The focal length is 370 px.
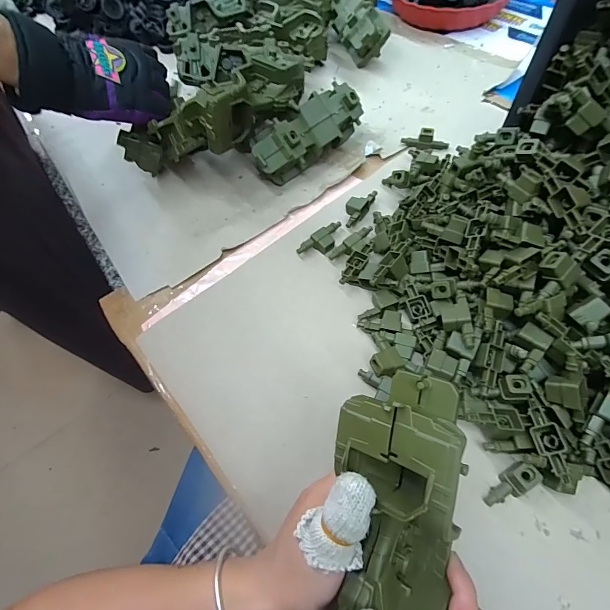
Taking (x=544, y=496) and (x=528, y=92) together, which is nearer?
(x=544, y=496)

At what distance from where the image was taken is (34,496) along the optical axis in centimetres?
105.5

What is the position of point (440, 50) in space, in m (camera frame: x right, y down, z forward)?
(0.254, -0.476, 0.689)

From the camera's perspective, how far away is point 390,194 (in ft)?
1.674

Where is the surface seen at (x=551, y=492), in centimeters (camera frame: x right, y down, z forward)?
(20.5, 15.6, 30.7)

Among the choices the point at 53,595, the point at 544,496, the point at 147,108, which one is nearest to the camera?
the point at 53,595

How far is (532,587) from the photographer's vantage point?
27.9cm

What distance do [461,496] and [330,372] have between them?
158 millimetres

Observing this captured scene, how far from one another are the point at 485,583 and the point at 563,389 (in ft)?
0.534

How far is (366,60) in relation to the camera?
2.209 ft

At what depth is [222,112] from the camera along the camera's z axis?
444 mm

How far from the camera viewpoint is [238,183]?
556 millimetres

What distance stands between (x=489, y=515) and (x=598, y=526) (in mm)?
82

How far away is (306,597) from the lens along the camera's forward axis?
8.95 inches

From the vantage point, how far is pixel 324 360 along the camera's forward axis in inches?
15.49

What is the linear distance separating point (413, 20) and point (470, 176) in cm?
55.7

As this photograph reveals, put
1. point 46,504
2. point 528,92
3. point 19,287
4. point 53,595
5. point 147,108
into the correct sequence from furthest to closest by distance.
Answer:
point 46,504 → point 19,287 → point 147,108 → point 528,92 → point 53,595

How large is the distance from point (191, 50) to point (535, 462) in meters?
0.656

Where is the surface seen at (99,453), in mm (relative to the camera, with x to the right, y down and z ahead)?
(-624, 450, 1116)

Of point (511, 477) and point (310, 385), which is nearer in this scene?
point (511, 477)

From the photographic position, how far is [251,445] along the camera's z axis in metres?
0.351

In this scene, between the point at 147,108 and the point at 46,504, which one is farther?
the point at 46,504

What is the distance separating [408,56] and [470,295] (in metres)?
0.556
